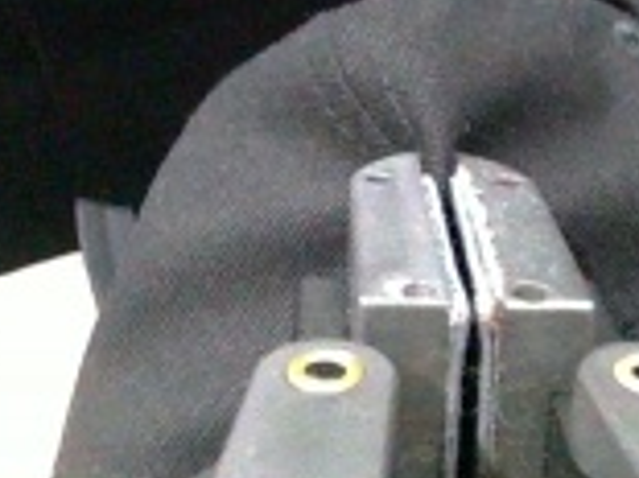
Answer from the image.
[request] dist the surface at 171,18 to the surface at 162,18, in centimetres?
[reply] 1.0 centimeters
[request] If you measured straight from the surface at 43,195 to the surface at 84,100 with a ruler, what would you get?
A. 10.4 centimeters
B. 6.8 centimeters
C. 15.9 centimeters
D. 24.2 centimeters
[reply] C.
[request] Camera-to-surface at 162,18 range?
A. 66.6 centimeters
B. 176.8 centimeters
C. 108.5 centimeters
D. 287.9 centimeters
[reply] C.
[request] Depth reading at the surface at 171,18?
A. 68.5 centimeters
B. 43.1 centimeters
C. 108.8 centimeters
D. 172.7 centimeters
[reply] C.
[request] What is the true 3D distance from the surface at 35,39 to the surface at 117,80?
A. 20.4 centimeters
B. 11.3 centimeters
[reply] B.
